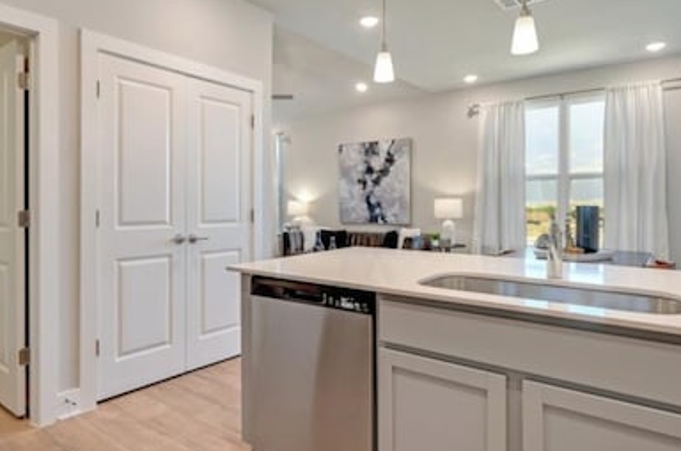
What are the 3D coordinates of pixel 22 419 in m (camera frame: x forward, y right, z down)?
(2.45, -1.67, 1.01)

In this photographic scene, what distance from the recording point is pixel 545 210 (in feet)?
19.7

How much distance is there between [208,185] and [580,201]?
4.45m

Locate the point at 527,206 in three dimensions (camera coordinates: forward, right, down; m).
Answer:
(6.05, 2.26, -0.25)

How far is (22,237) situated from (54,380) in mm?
766

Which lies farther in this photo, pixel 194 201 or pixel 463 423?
pixel 194 201

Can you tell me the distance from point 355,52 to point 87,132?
3134 millimetres

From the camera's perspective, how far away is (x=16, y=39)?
2.37 meters

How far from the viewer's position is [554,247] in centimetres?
189

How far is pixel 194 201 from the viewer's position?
315cm

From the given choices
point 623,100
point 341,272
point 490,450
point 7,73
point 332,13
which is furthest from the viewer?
point 623,100

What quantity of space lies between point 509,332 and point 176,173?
2.29m

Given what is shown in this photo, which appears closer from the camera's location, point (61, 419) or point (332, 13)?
point (61, 419)

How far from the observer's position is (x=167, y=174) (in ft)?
9.72

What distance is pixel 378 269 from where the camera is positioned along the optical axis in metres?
2.09

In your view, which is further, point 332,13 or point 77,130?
point 332,13

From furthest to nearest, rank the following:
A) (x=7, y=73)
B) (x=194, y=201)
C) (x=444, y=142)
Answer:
(x=444, y=142)
(x=194, y=201)
(x=7, y=73)

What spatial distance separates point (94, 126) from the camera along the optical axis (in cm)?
255

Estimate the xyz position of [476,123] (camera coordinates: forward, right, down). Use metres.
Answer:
(6.50, 1.79, -1.39)

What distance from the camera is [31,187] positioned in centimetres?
236

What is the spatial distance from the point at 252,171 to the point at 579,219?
11.3 ft

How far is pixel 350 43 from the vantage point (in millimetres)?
4609

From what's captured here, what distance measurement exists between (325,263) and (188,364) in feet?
5.01
